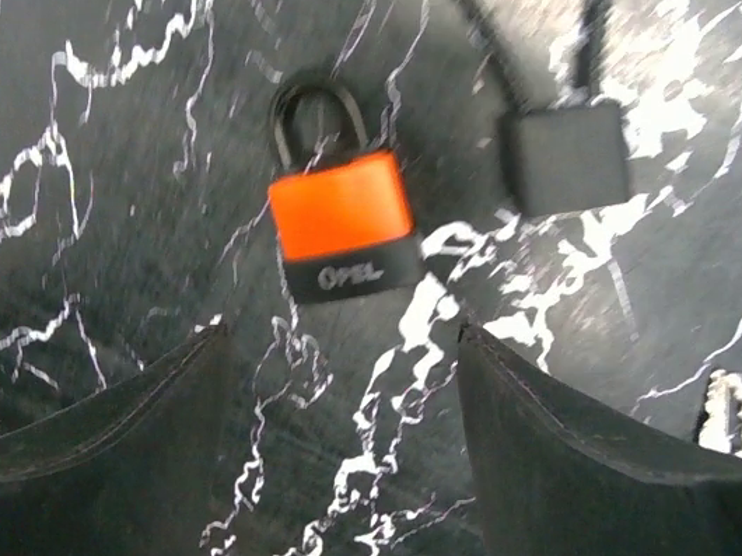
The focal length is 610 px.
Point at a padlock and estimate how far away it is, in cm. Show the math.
Pixel: (338, 198)
Opposite edges: (313, 75), (359, 295)
Size in pixels = √((359 − 313)² + (295 − 75)²) = 225 px
Real size ≈ 7.3 cm
Distance from the camera = focal length × real size / size in pixels = 610 × 7.3 / 225 = 19.8 cm
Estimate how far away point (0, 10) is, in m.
0.208
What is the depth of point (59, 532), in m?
0.062
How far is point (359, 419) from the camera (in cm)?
24.0
